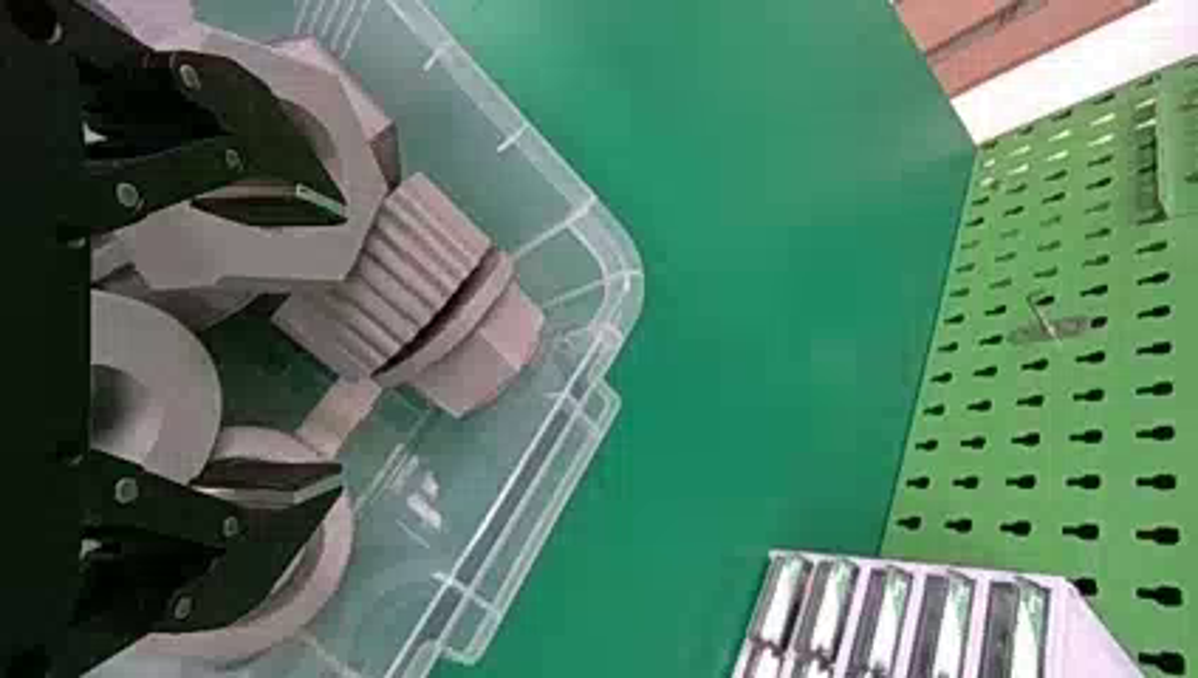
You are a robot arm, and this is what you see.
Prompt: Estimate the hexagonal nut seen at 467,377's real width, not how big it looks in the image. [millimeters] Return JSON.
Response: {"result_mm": 33}

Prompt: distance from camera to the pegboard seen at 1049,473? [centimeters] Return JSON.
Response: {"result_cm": 56.8}

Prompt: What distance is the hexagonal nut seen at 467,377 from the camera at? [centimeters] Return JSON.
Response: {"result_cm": 31.4}

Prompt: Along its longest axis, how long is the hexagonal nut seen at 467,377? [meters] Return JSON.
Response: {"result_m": 0.072}

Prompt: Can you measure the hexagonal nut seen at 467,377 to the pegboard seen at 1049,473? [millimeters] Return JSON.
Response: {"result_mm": 562}

